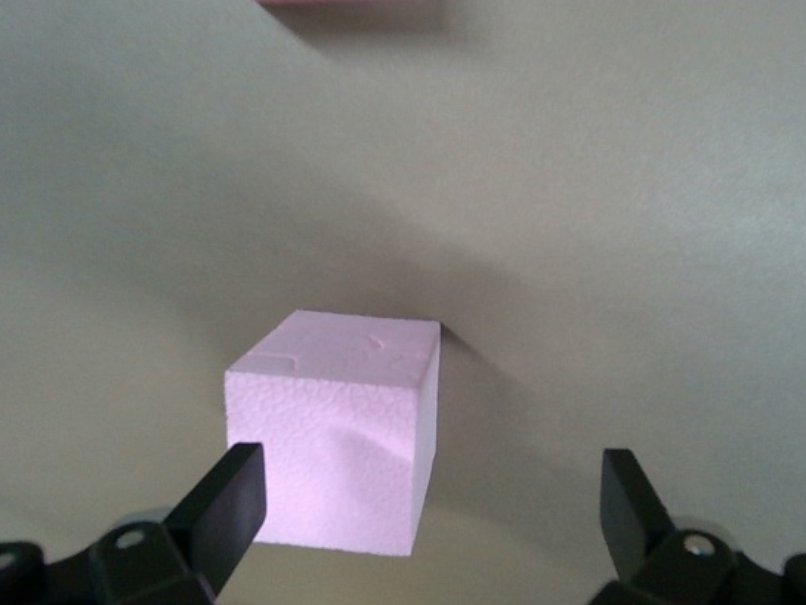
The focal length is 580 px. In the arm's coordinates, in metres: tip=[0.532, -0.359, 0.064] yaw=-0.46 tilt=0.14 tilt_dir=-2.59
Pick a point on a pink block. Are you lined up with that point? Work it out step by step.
Pink block: at (333, 391)
Going straight down, the gripper lands at: (458, 376)
Offset right in the image ≈ -0.031 m
Offset up in the image ≈ 0.022 m, after correcting for the viewing angle (in raw pixels, the point is below the landing spot)
Image right, in the arm's axes = (cos(yaw), sin(yaw)) = (cos(-0.46), sin(-0.46)) = (0.896, -0.444)
Image up, in the arm's axes = (-sin(yaw), cos(yaw)) = (0.444, 0.896)
Move = offset right · image right + offset up · image up = -0.031 · (0.896, -0.444) + 0.022 · (0.444, 0.896) = (-0.018, 0.033) m
Target = tip + move = (0.532, -0.359) + (-0.018, 0.033) = (0.514, -0.326) m
Distance to move = √((-0.018)² + 0.033²) = 0.038 m
Lined up (within 0.02 m)? 0.038 ≥ 0.02, so no
